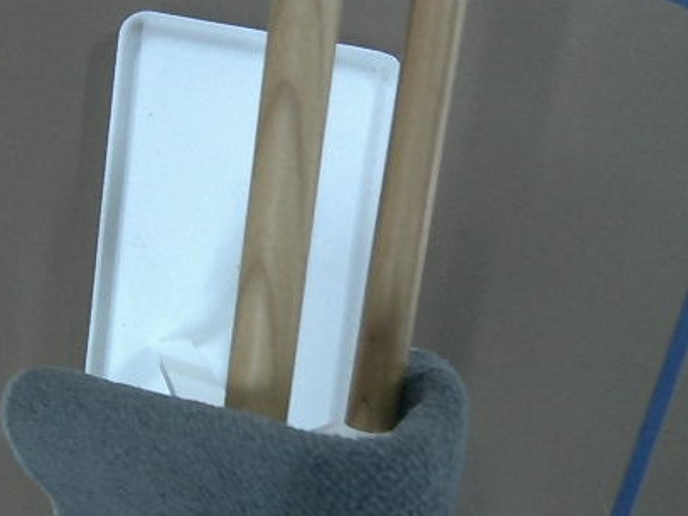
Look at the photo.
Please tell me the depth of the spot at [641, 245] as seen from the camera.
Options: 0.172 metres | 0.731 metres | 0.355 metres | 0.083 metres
0.355 metres
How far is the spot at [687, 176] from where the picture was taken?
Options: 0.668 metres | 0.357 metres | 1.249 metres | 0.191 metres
0.357 metres
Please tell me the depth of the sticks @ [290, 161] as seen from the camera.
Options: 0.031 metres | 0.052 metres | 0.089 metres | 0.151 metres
0.151 metres
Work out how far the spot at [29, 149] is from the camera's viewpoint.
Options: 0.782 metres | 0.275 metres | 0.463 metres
0.275 metres
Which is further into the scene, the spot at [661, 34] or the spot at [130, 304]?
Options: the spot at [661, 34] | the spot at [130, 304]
the spot at [661, 34]
